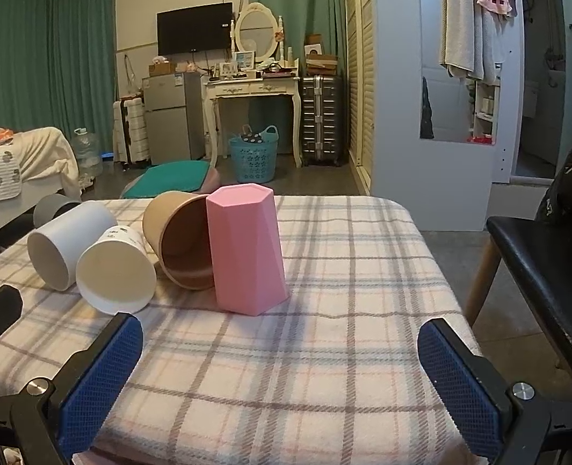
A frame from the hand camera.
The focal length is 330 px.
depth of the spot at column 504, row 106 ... 120 centimeters.
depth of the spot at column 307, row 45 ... 246 centimeters.
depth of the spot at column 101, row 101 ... 292 centimeters.
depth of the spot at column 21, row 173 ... 119 centimeters.
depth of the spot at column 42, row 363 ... 20 centimeters.
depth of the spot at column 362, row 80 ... 187 centimeters.
